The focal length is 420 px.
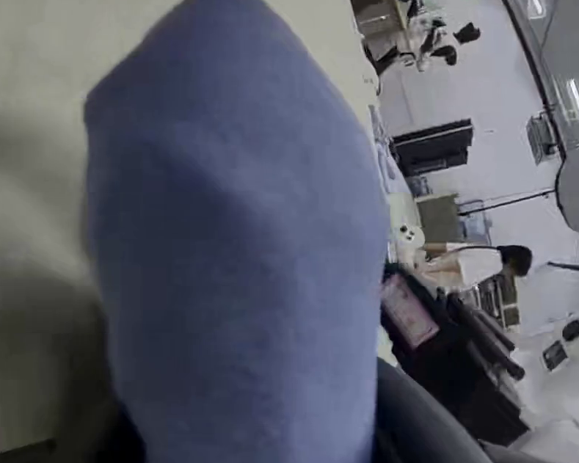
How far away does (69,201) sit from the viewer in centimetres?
11.2

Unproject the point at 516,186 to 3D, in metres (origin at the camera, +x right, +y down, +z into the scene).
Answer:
(3.004, -0.485, 5.035)

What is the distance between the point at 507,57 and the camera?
4805mm

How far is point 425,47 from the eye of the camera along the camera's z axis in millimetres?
3711

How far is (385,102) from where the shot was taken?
5180mm

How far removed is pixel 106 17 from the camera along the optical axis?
0.131 m

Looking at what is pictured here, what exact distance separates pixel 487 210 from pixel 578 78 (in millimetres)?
2418

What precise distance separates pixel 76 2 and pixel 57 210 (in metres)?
0.074

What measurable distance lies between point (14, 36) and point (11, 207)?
5.0cm

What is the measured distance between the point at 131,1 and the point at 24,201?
10.2cm

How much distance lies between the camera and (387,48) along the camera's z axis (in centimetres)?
422.2

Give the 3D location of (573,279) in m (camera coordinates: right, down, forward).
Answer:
(3.860, 0.825, 4.943)

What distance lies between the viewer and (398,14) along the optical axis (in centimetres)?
205.3

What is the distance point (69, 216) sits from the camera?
0.111 m

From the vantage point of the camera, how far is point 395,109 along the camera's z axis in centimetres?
516.9

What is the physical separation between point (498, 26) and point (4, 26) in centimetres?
615.0

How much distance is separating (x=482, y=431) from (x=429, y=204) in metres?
3.642

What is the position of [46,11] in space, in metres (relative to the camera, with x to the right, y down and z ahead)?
(-0.077, -0.066, 0.103)
